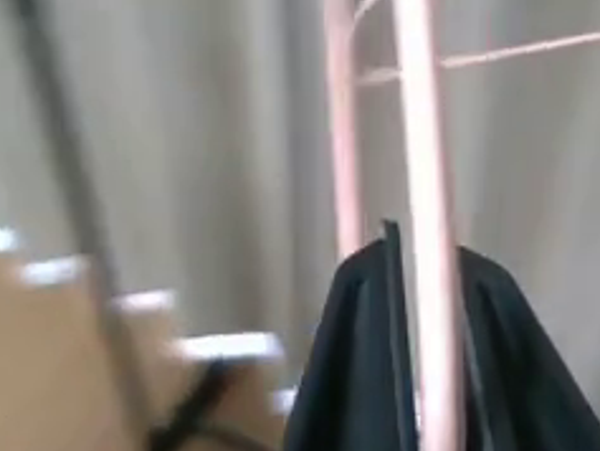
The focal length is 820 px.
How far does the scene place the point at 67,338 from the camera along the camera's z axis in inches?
57.34

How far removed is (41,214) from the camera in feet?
4.805

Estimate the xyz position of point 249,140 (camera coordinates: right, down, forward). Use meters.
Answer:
(-0.064, -0.107, 1.084)

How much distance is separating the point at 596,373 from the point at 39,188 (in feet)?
3.101

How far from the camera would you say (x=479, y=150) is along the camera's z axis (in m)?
0.843

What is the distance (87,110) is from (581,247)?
2.278 feet

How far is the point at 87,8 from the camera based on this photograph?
1048 mm

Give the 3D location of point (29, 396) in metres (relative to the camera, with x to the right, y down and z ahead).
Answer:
(-0.447, 0.284, 1.374)

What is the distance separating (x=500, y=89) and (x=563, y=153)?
10.1 cm

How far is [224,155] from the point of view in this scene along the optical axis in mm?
1134

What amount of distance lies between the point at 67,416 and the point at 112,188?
0.379 m

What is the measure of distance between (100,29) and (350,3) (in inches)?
14.89

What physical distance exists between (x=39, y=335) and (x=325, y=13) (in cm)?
90.3

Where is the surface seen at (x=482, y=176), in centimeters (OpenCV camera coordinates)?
(19.3, -5.2, 86.9)

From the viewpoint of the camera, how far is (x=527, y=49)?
29.39 inches

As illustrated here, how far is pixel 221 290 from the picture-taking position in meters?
1.331

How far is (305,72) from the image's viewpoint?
88.6 centimetres

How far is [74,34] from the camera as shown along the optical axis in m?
1.088
